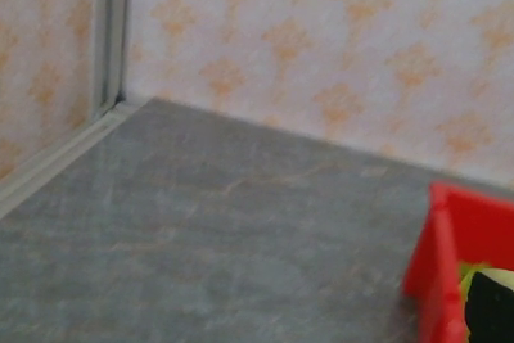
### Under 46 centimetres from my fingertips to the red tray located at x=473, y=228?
yes

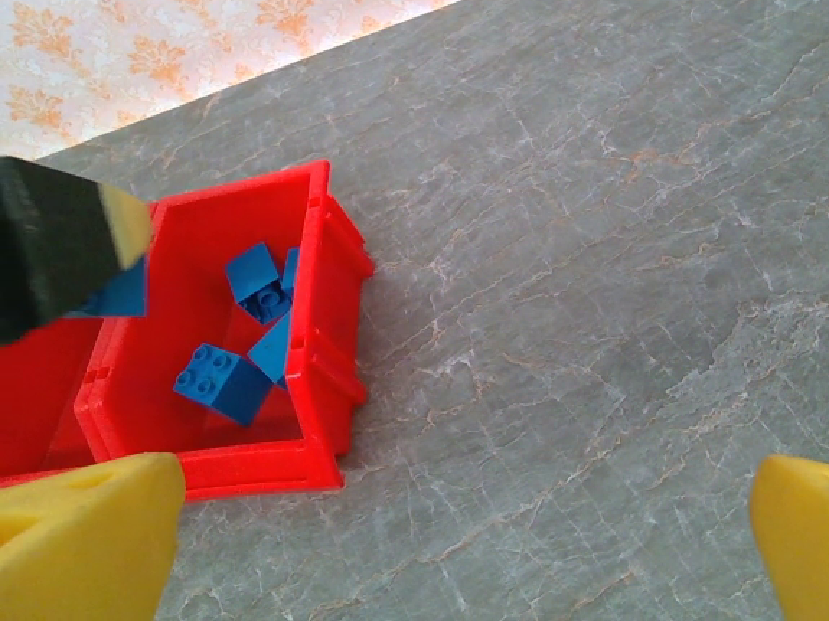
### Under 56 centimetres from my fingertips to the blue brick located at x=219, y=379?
yes

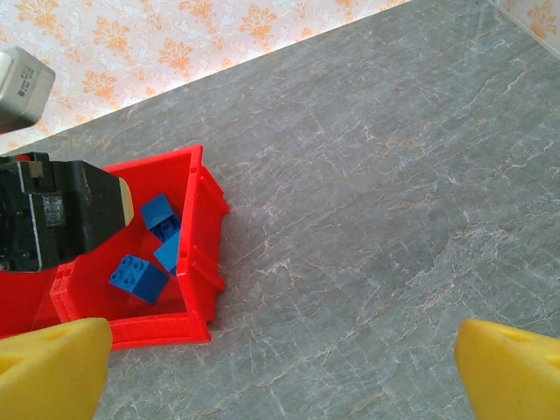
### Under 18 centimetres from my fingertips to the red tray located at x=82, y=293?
no

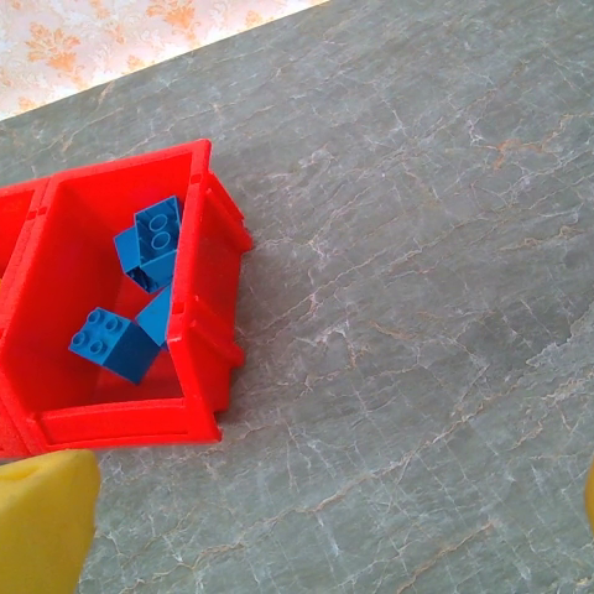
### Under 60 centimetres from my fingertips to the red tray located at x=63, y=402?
yes

